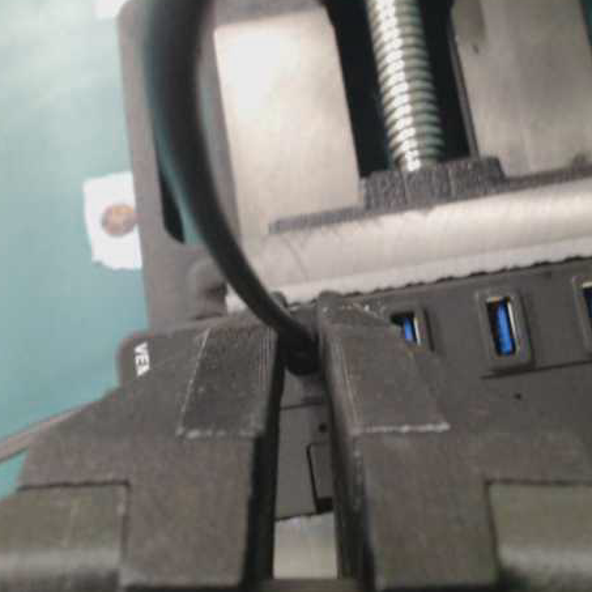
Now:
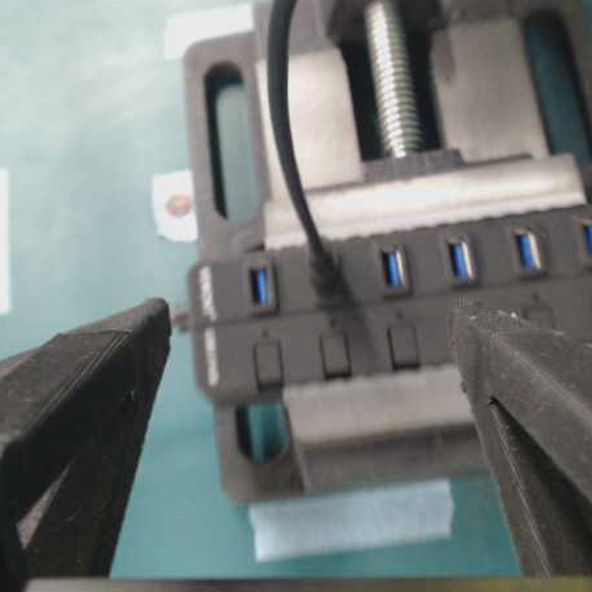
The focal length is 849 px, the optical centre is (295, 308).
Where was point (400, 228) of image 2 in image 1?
[417, 279]
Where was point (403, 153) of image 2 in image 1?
[417, 164]
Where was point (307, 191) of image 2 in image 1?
[284, 223]
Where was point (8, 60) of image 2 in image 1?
out of view
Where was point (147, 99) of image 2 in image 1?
[73, 75]
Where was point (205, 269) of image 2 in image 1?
[143, 347]
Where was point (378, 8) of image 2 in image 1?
out of view
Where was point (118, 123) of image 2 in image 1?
[36, 108]
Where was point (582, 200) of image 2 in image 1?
out of view
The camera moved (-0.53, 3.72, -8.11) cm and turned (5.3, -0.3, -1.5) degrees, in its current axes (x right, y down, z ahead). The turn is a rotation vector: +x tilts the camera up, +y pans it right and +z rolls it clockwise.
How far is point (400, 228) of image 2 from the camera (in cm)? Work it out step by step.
In image 1: (417, 279)
Lens distortion: small
Corrected for the turn = (417, 279) rotated by (-5.3, 0.3, 1.5) degrees = (421, 361)
Shift in y = 361 − 228 = 133 px
Pixels from centre = 361 − 308 = 53 px
Depth = (focal length × move down − pixels from centre × move ahead) ÷ shift = (849 × 3.72 − 53 × (-8.11)) ÷ 133 = (3158.28 − (-429.83)) ÷ 133 = 3588.11 ÷ 133 = 27.0 cm
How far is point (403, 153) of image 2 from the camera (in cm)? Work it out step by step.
In image 1: (417, 164)
Lens distortion: small
Corrected for the turn = (417, 164) rotated by (-5.3, 0.3, 1.5) degrees = (423, 247)
Shift in y = 247 − 153 = 94 px
Pixels from centre = 247 − 308 = -61 px
Depth = (focal length × move down − pixels from centre × move ahead) ÷ shift = (849 × 3.72 − (-61) × (-8.11)) ÷ 94 = (3158.28 − 494.71) ÷ 94 = 2663.57 ÷ 94 = 28.3 cm
